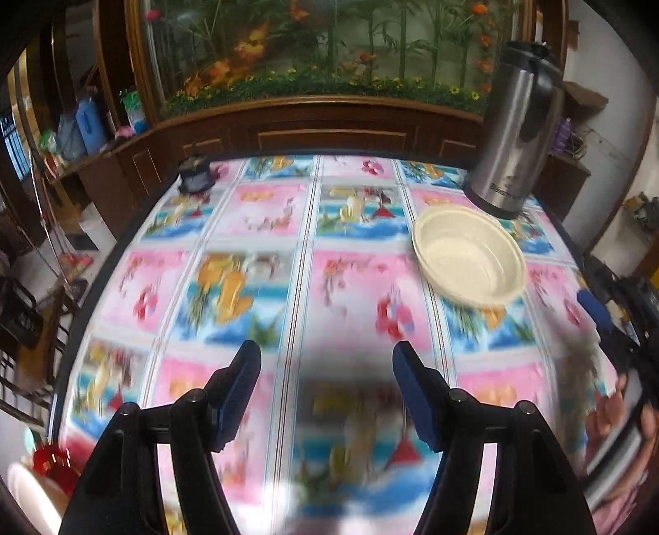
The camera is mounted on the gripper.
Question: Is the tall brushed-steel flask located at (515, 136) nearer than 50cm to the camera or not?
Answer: Yes.

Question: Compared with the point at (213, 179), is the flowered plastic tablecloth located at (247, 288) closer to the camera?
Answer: Yes.

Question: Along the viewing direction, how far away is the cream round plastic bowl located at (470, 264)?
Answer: 28cm.

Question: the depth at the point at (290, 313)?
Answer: 25cm.

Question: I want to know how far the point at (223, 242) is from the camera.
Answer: 31cm.

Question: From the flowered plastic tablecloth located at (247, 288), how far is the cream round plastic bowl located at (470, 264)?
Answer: 27cm.

